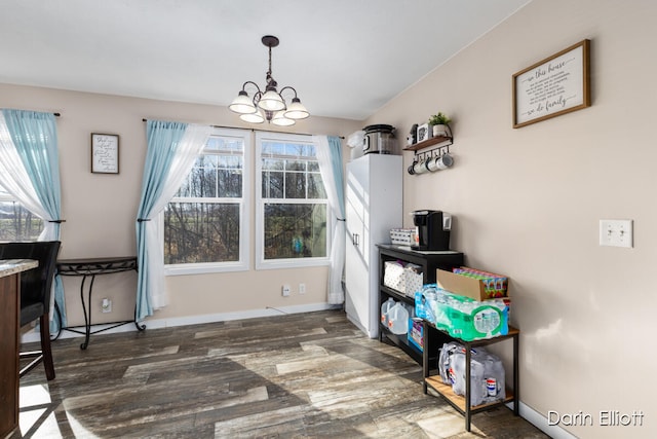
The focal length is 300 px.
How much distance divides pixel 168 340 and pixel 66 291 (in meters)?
1.17

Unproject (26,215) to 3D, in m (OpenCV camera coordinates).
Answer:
(-2.98, -0.04, 2.96)

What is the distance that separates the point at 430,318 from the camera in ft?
6.50

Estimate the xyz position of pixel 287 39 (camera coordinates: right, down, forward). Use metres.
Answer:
(-0.29, -1.29, 2.16)

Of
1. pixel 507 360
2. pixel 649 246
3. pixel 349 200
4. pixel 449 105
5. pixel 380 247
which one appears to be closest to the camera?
pixel 649 246

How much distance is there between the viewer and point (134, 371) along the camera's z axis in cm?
238

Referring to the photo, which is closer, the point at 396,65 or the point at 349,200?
the point at 396,65

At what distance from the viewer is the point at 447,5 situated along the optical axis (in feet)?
5.98

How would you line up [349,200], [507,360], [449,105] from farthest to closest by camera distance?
[349,200] → [449,105] → [507,360]

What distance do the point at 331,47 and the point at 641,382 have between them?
2.60m

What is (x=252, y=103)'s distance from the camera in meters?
1.93

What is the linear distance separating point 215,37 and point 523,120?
2119mm

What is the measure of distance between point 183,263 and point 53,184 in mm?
1418

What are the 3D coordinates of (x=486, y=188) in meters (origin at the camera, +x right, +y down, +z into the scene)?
(1.11, -0.22, 2.11)

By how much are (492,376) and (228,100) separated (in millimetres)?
3423

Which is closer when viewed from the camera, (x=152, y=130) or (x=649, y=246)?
(x=649, y=246)

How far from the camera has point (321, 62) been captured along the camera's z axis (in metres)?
2.49

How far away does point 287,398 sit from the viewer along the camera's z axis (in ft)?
6.65

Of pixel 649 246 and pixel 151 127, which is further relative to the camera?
pixel 151 127

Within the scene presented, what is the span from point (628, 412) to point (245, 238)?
330 centimetres

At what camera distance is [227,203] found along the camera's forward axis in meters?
3.56

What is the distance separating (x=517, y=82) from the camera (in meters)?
1.84

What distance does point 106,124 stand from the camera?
3119 mm
